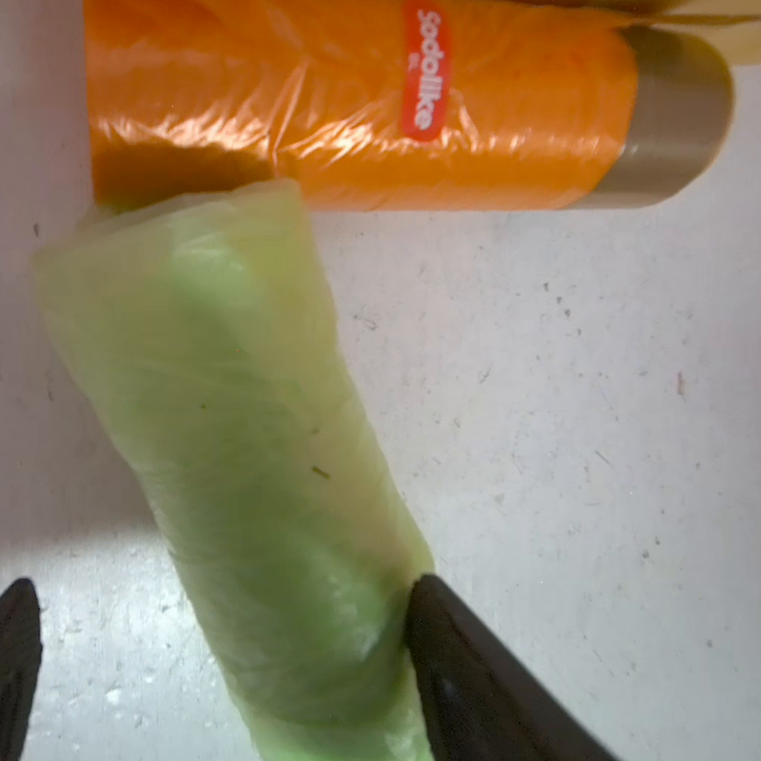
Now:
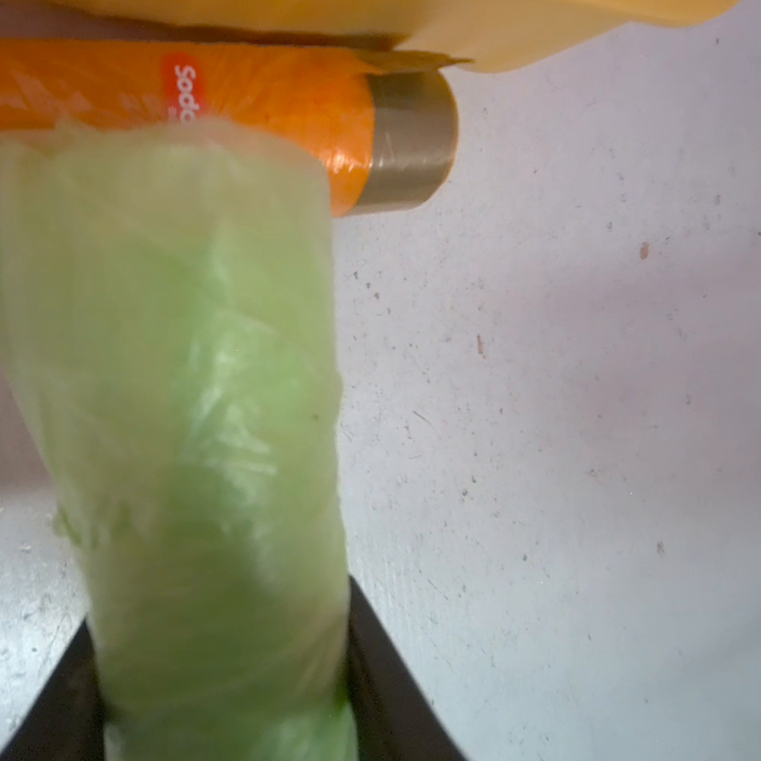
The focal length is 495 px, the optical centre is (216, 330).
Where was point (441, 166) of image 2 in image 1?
[702, 157]
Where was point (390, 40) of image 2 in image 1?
[654, 5]
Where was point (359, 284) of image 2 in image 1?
[550, 297]
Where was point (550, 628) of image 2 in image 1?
[732, 733]
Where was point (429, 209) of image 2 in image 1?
[643, 218]
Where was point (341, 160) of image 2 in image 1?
[592, 135]
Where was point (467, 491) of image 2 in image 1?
[649, 553]
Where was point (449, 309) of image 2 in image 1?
[649, 338]
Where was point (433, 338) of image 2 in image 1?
[627, 370]
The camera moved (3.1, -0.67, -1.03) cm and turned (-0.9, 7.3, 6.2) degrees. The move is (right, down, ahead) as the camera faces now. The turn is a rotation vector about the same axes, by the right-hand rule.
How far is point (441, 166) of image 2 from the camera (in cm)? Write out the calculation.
In image 1: (702, 157)
Lens distortion: small, but non-square pixels can throw off triangulation
Depth ≈ 14.0 cm
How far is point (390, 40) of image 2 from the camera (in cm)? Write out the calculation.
In image 1: (654, 5)
Lens distortion: small, but non-square pixels can throw off triangulation
Depth ≈ 13.5 cm
